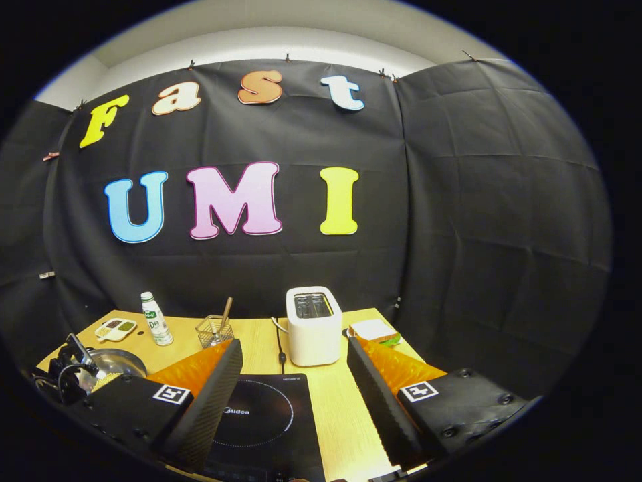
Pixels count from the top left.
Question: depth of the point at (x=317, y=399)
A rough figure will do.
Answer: 13 in

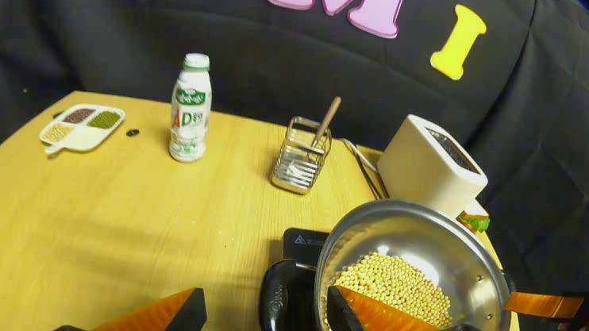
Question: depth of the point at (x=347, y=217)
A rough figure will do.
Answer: 9 in

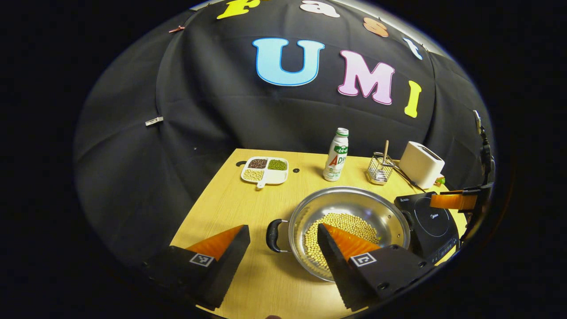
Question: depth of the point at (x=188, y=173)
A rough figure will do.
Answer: 24 in

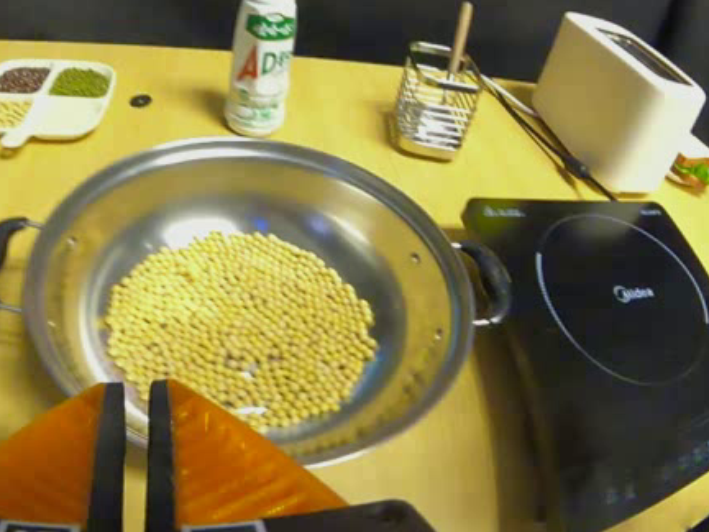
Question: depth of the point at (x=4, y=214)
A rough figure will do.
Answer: 14 in

